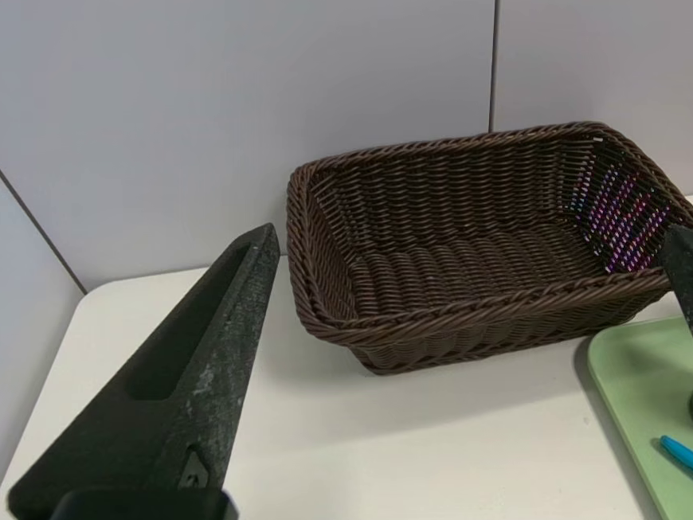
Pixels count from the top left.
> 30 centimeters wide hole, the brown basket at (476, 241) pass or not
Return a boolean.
True
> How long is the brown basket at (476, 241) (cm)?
I make the brown basket at (476, 241) about 29.7 centimeters.
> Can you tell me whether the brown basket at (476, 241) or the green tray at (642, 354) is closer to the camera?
Pretty sure it's the green tray.
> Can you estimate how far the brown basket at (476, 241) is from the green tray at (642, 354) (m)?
Approximately 0.179 meters.
